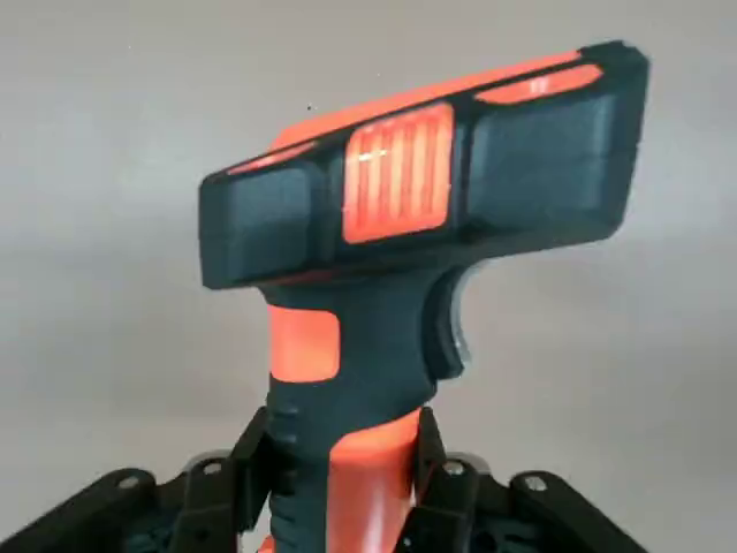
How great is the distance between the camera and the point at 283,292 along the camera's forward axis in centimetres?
11.4

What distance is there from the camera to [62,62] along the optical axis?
16.16 inches

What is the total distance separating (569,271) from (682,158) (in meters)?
0.15

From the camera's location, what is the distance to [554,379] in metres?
0.44

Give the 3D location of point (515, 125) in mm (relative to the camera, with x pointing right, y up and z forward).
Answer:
(26, 29, 81)

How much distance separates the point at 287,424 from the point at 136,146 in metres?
0.39

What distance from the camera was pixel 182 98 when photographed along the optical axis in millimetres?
413

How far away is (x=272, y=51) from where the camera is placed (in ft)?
1.34

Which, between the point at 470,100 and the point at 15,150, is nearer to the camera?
the point at 470,100

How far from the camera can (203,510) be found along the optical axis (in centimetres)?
8.5

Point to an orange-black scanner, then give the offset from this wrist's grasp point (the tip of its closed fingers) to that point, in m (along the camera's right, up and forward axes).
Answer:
(415, 220), offset (0.017, 0.063, -0.066)

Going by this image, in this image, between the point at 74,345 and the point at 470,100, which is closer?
the point at 470,100

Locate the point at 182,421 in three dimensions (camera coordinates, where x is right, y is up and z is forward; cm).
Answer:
(-19.2, -14.1, 45.3)

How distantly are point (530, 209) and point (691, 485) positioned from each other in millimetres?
529

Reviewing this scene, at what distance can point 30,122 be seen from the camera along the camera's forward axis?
418 millimetres

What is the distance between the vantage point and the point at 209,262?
0.10 meters

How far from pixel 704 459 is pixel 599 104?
0.53 meters

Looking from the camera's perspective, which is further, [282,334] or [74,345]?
[74,345]
